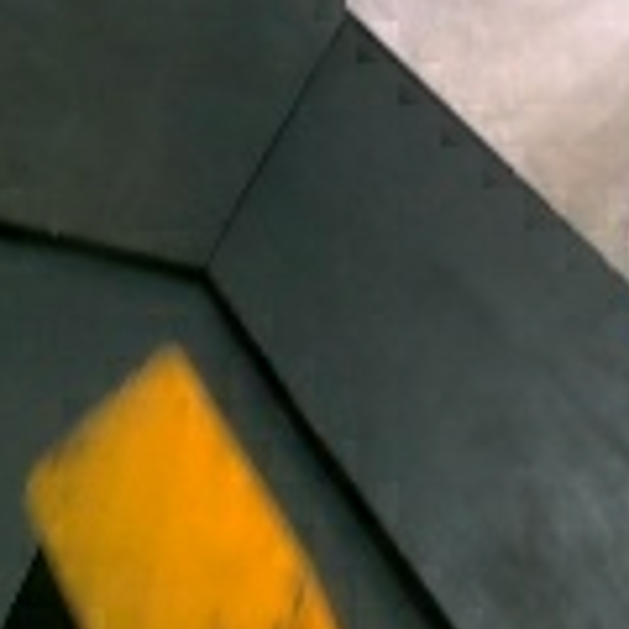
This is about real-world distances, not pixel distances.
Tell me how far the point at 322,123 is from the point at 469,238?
0.130 metres

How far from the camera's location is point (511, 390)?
465mm

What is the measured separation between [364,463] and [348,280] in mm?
99

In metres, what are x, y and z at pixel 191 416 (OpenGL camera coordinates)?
(-0.022, -0.014, -0.157)

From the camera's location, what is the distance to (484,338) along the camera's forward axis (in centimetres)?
48.4

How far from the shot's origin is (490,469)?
0.441m

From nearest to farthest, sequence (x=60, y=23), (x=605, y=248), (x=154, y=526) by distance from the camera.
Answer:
(x=154, y=526)
(x=60, y=23)
(x=605, y=248)

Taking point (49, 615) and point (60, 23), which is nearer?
point (49, 615)

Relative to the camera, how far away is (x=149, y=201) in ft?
1.631

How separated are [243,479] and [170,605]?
0.064 feet

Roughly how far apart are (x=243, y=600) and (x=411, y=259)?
390 mm

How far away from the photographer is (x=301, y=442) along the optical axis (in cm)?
46.9

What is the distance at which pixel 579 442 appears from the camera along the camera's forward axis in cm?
44.4

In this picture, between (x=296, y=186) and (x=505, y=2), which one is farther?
(x=505, y=2)

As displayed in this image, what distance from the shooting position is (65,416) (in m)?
0.364

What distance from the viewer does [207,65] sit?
535 mm

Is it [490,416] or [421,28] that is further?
[421,28]

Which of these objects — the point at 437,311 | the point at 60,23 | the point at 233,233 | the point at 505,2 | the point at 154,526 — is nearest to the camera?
the point at 154,526

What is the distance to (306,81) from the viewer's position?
2.007 feet

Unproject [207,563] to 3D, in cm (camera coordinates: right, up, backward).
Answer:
(-1.7, -3.1, -14.4)

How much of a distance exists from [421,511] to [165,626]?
30.4 cm

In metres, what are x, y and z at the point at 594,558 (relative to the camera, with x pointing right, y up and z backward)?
(0.142, -0.093, -0.411)

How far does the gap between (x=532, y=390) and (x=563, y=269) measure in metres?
0.076
